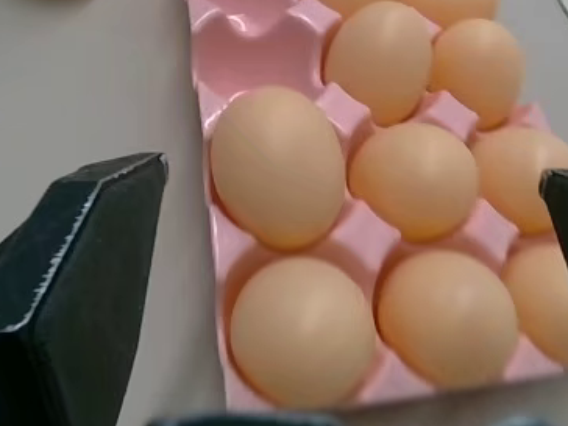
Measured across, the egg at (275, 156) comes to 3.9 cm.
